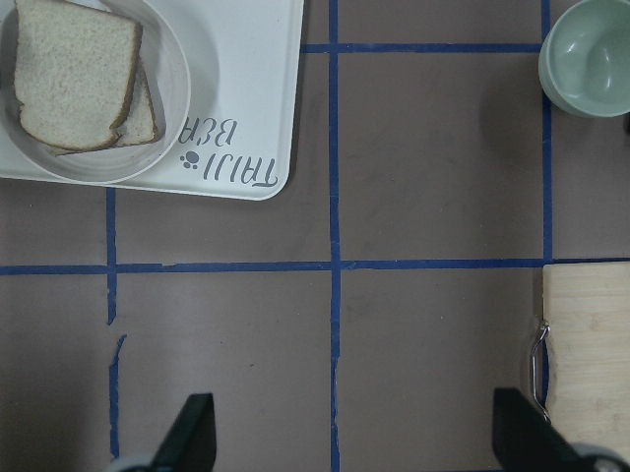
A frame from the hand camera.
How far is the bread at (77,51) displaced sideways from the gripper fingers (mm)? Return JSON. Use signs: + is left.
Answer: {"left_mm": 247}
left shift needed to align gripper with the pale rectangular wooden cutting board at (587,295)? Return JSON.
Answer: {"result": false}
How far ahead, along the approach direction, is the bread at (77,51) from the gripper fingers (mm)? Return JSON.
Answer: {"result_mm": 308}
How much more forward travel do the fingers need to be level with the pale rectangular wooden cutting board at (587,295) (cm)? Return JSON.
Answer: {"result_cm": 33.2}
